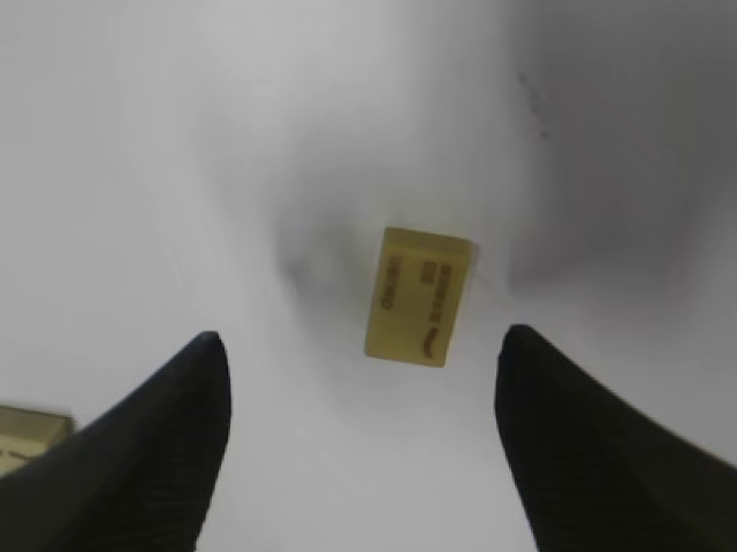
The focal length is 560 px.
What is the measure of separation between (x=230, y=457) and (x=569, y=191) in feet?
0.400

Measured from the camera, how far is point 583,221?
134mm

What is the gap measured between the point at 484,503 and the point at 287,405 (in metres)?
0.068

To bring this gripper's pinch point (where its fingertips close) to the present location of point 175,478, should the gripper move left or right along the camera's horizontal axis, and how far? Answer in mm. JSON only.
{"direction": "left", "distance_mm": 30}

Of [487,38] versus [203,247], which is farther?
[203,247]

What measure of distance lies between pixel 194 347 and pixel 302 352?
1.91 inches

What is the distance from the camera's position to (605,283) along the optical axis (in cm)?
14.1

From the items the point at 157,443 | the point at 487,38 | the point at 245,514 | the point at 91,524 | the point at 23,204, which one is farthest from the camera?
the point at 245,514

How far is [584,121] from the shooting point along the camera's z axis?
0.410ft

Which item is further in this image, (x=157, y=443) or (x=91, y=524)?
(x=157, y=443)

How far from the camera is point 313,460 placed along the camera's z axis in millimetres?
169

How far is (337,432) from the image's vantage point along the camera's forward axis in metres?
0.164

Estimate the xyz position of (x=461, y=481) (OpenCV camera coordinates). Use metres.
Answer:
(0.027, 0.067, 0.169)

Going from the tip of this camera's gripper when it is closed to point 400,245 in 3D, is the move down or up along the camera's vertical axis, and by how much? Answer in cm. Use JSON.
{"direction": "up", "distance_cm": 2.8}

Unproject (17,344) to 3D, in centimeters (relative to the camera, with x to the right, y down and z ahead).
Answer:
(-9.7, 2.5, 15.7)

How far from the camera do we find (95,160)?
134 millimetres

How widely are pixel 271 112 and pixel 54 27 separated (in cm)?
4.9

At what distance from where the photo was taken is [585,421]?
8.3 centimetres

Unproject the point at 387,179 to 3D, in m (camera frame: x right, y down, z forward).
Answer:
(0.004, -0.018, 0.132)

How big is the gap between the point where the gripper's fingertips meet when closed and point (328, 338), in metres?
0.032

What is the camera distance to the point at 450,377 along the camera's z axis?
154 millimetres

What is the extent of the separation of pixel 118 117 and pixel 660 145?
0.400ft

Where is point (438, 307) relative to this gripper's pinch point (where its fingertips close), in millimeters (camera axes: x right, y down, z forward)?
(17, -13, 12)

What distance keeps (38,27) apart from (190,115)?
3.6 centimetres

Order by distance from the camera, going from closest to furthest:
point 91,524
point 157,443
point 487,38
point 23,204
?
point 91,524 → point 157,443 → point 487,38 → point 23,204

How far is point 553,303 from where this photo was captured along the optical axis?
0.471 ft

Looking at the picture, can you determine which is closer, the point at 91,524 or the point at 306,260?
the point at 91,524
